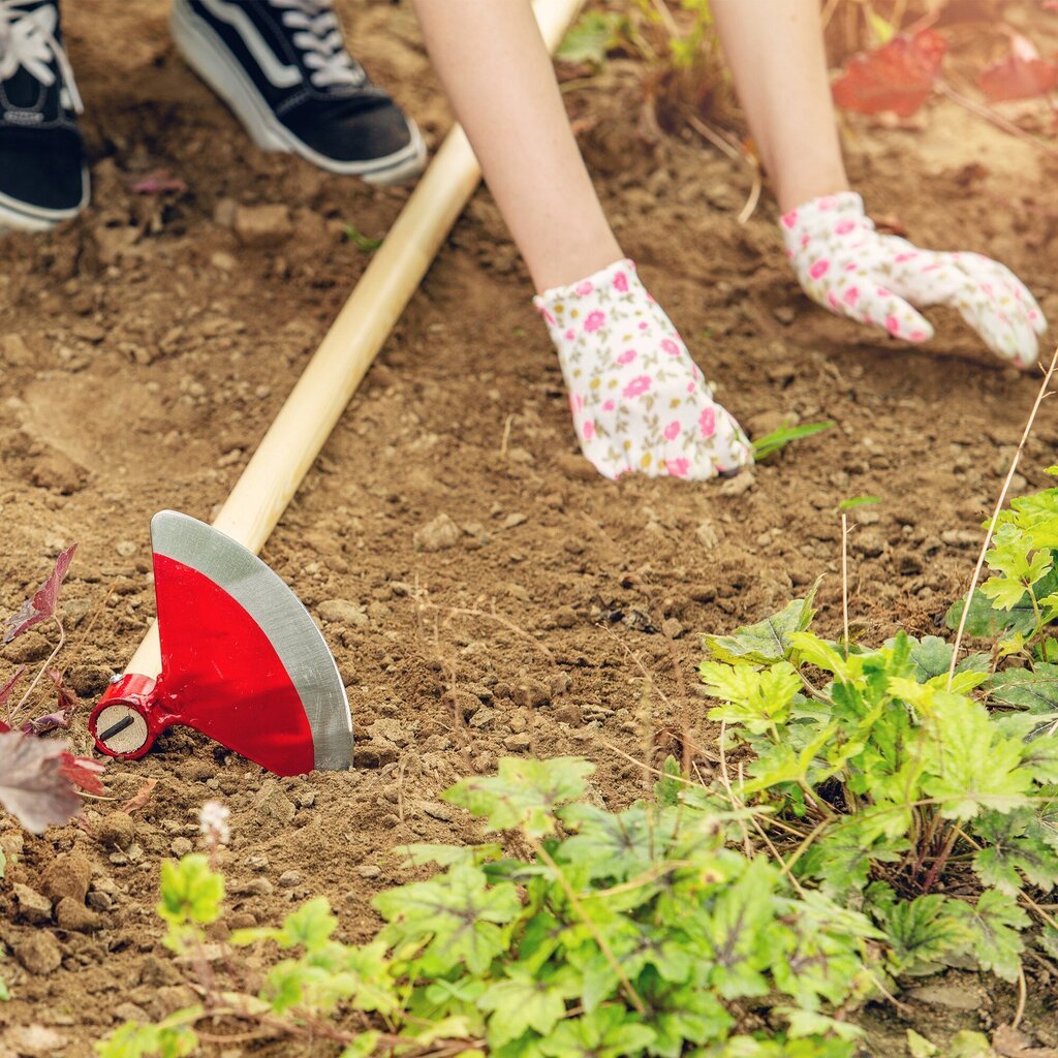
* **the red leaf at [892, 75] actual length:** 0.10 metres.
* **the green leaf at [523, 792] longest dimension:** 0.07 metres.
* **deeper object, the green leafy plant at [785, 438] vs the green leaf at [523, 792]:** The green leafy plant.
